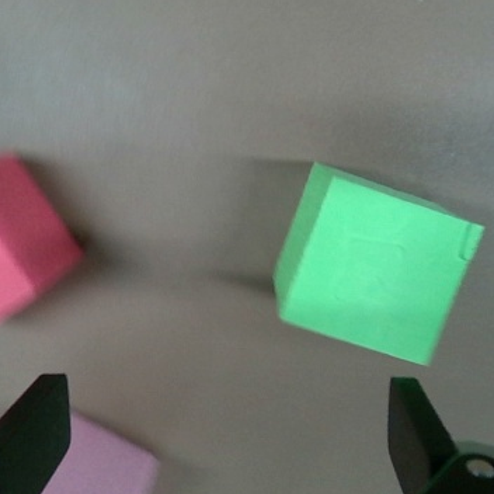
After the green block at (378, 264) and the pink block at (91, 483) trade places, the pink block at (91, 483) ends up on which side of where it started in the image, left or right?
right

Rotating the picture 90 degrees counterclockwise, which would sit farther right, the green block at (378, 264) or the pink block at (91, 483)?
the pink block

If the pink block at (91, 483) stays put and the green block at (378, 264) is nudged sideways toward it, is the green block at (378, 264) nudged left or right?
left

